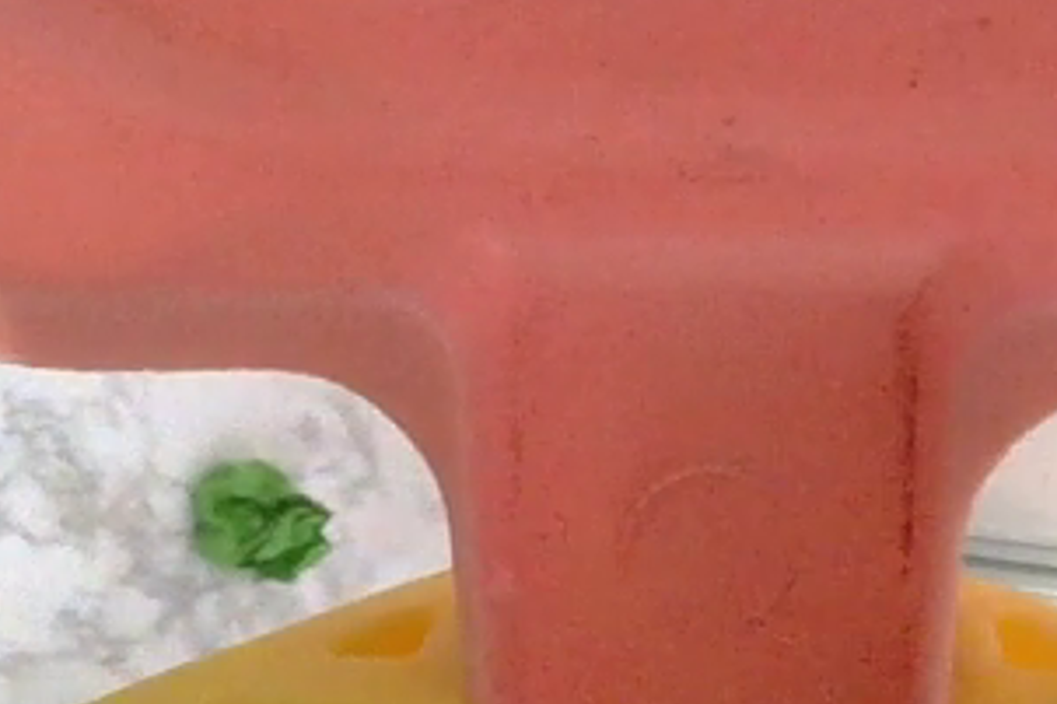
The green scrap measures seven centimetres across.
